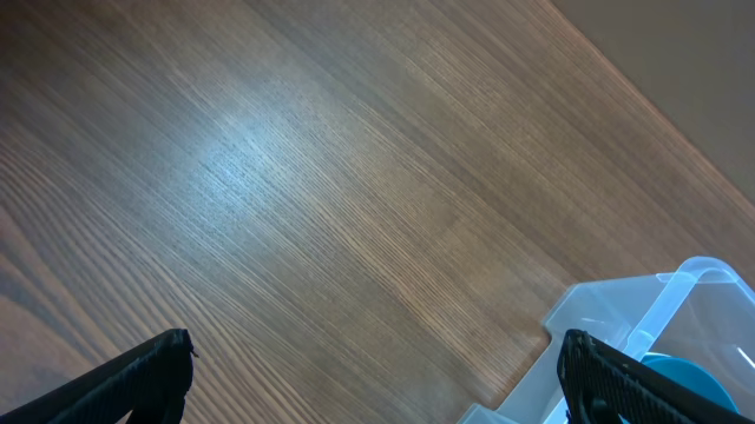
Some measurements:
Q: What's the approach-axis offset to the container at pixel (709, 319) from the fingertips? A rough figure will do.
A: ~17 centimeters
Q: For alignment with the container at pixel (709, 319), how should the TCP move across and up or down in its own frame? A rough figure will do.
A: Right 27 centimeters, down 14 centimeters
